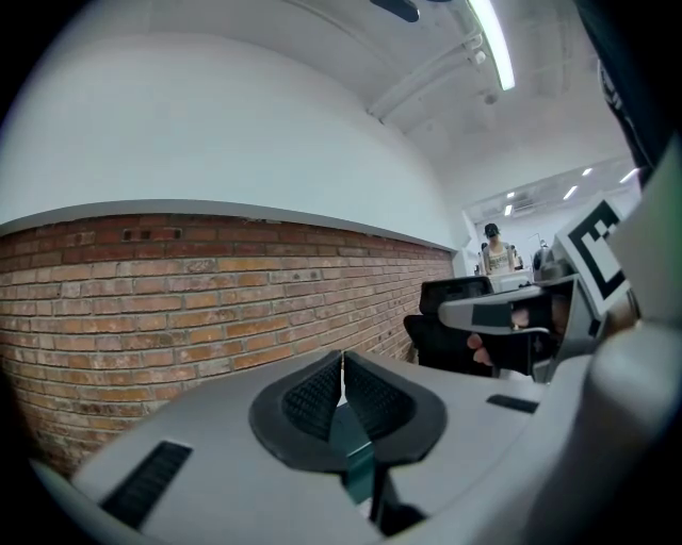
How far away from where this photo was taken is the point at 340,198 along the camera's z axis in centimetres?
72.7

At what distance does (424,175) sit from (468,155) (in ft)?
4.666

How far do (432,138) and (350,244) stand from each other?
8.665 feet

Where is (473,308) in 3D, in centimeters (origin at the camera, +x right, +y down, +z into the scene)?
(11.4, 3.0, 11.4)

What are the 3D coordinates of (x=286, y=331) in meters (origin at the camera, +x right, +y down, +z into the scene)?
(-0.220, 0.235, 0.602)

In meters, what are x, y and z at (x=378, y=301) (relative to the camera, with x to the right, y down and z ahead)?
(0.236, 0.182, 0.987)

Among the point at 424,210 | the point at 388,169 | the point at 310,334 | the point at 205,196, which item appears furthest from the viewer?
the point at 424,210

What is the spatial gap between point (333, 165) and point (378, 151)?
0.675 meters

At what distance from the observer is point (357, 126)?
1.006 meters

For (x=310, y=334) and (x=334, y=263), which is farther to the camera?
(x=334, y=263)

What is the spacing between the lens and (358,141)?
95.9 cm

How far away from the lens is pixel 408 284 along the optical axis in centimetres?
126.6

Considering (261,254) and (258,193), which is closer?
(258,193)

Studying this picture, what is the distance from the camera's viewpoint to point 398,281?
1164 millimetres

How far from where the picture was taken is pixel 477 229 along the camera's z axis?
12.010ft

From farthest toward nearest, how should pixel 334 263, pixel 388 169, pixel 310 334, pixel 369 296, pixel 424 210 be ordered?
pixel 424 210 → pixel 388 169 → pixel 369 296 → pixel 334 263 → pixel 310 334

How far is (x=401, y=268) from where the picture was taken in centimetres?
122.4

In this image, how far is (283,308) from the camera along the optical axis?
2.015ft

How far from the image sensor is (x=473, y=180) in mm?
2108

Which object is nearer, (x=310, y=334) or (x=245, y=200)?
(x=245, y=200)

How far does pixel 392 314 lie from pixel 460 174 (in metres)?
2.990

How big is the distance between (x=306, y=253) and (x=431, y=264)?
150.3cm

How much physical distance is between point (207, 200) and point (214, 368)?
54.5 cm
